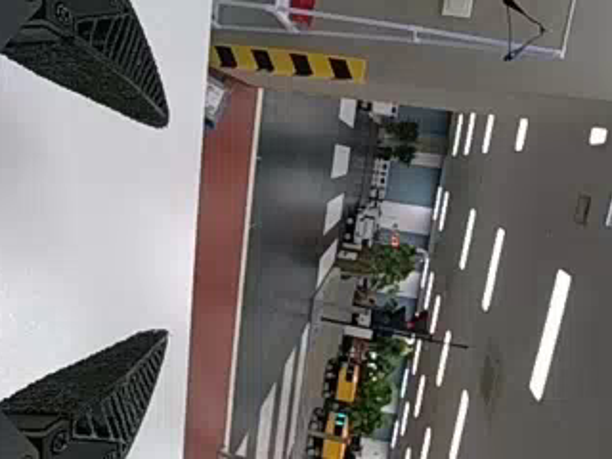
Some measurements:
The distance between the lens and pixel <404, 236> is 13.83m.
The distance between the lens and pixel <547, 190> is 4.36m.
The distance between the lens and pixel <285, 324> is 5.06m.
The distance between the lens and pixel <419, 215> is 13.61m.
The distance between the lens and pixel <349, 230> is 9.54m.
